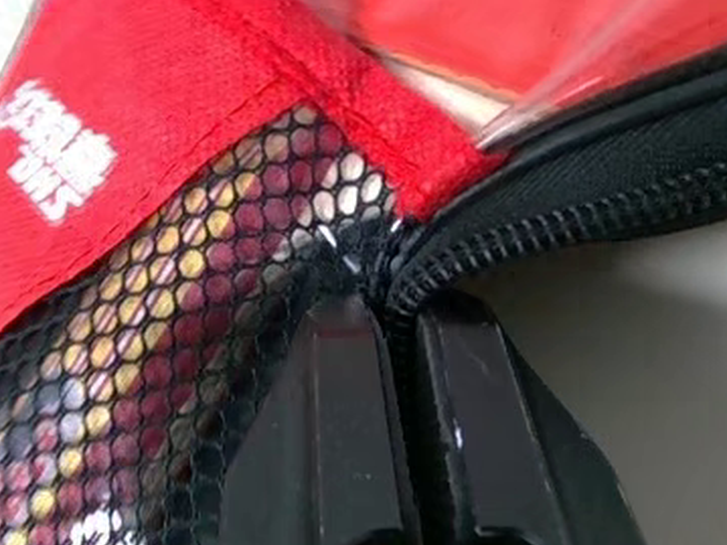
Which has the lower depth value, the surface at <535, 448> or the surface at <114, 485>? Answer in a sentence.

In the depth comparison of the surface at <535, 448> and the surface at <114, 485>, the closer one is the surface at <535, 448>.

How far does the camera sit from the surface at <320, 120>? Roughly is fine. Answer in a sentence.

From where the picture was taken, the surface at <320, 120> is about 10cm away.

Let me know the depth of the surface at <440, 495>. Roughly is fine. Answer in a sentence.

Measured from the camera, the surface at <440, 495> is 7cm away.

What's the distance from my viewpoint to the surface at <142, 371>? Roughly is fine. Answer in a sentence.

In this image, the depth of the surface at <142, 371> is roughly 11cm.

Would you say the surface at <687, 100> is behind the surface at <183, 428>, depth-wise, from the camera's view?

No.

